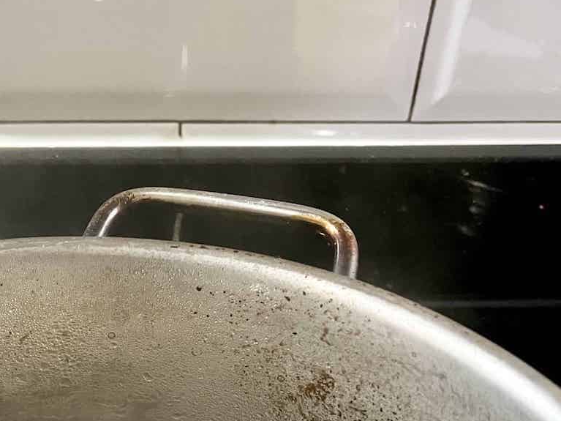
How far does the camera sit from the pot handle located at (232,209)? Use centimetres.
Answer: About 42.2 centimetres.
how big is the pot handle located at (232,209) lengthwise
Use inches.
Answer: About 3.1 inches.
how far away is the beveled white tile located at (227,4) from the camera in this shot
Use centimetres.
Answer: About 47.1 centimetres.
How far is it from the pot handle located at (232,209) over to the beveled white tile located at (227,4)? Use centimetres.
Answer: About 9.3 centimetres.
